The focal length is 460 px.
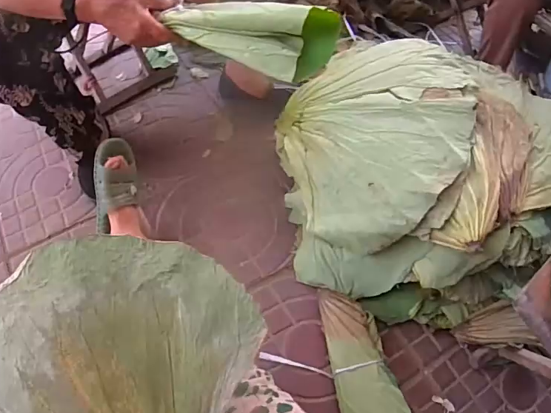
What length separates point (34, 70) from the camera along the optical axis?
69.7cm

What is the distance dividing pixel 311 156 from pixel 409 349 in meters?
0.42

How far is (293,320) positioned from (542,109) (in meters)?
0.70

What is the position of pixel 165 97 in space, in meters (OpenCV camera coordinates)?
(-0.299, -0.301, 1.204)

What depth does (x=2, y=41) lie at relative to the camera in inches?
24.28

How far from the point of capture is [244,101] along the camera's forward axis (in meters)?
1.22

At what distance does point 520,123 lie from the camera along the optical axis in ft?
2.76

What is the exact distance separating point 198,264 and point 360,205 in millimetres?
403

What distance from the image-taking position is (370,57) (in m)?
0.95

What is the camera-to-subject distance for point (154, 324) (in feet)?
1.39

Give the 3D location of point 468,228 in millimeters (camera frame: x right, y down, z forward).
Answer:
(321, 33, 714)

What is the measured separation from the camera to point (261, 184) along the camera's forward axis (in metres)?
1.04

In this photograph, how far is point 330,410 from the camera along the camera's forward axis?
75.4 cm

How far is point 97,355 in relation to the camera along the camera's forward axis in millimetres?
387

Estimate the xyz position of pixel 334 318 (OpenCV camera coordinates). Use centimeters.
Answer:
(10.7, 20.1, 80.6)

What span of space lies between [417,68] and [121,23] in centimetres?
58.1
